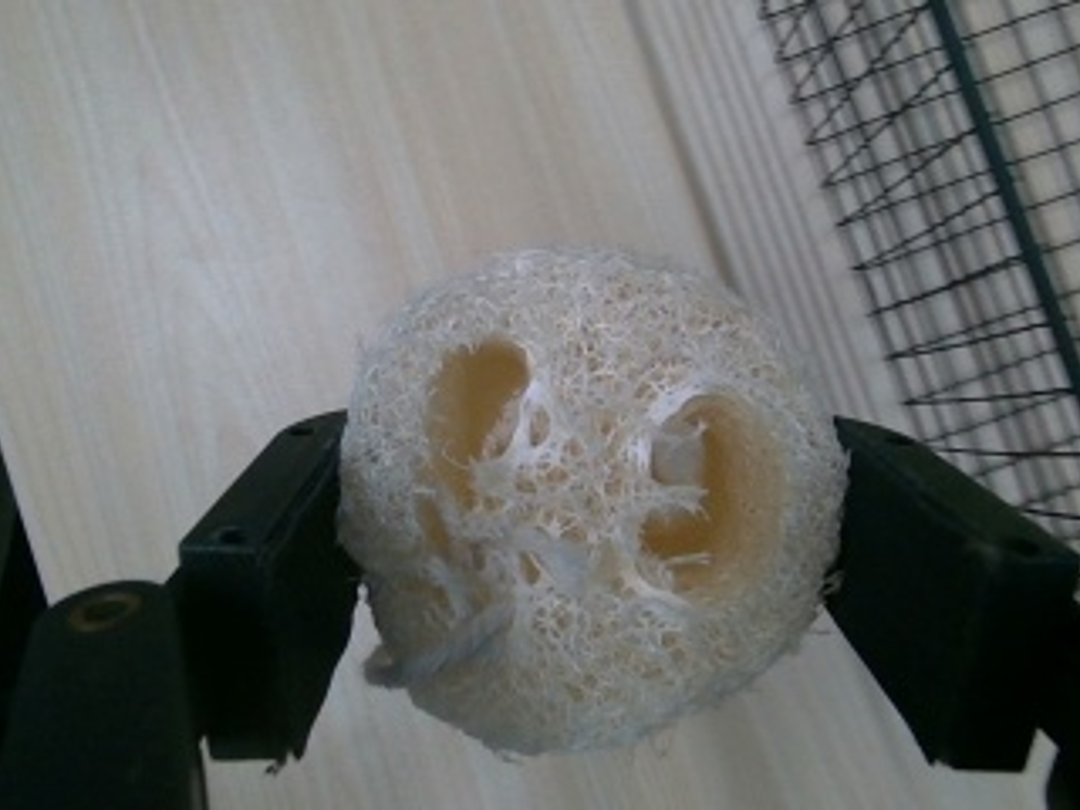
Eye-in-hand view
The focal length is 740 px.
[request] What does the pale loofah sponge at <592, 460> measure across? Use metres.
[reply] around 0.056 metres
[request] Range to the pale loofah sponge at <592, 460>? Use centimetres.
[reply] around 7.9 centimetres
